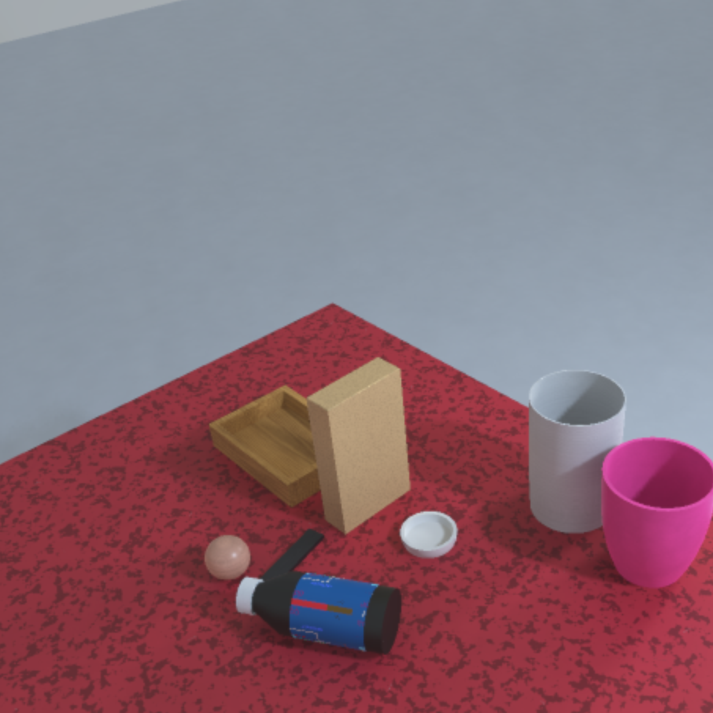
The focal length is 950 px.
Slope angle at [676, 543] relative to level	85°
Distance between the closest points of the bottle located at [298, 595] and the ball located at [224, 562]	2.8 centimetres
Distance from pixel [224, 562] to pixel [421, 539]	18.0 centimetres
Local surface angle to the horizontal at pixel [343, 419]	90°
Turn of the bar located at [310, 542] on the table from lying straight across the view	55°
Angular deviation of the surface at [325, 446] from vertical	0°
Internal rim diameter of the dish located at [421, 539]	4.5 centimetres
